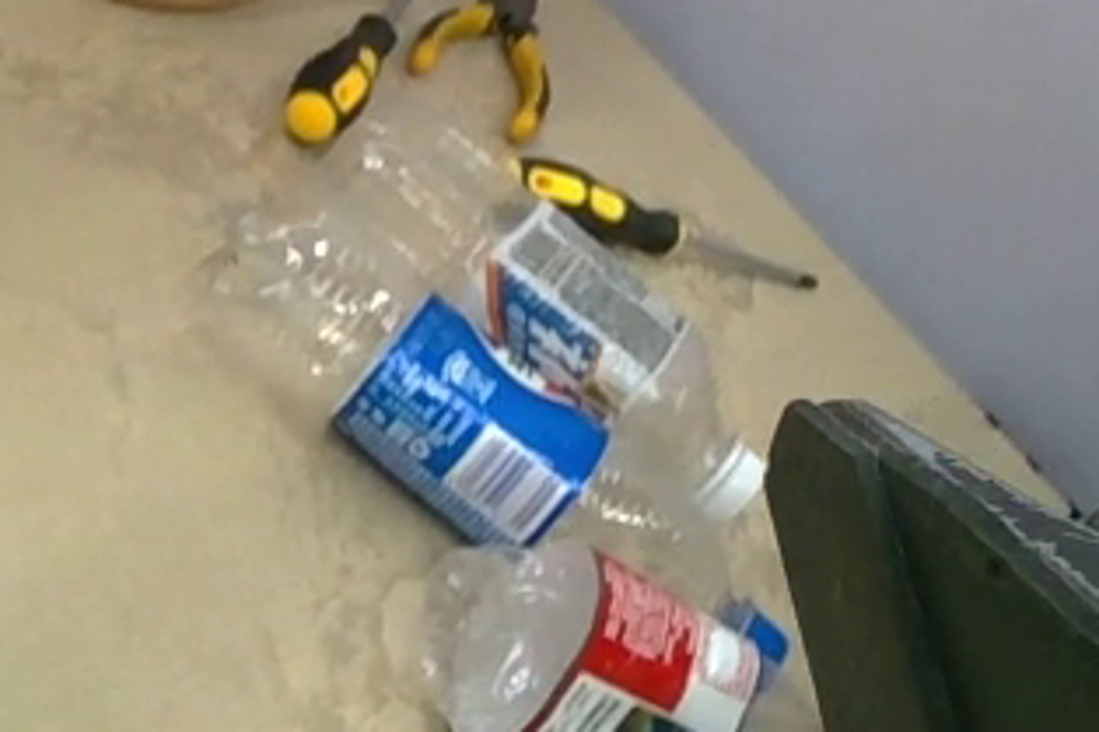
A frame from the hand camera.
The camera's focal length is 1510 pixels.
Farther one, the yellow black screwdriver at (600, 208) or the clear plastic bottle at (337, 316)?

yellow black screwdriver

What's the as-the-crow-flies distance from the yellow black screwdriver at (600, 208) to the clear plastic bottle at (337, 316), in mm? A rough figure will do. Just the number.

197

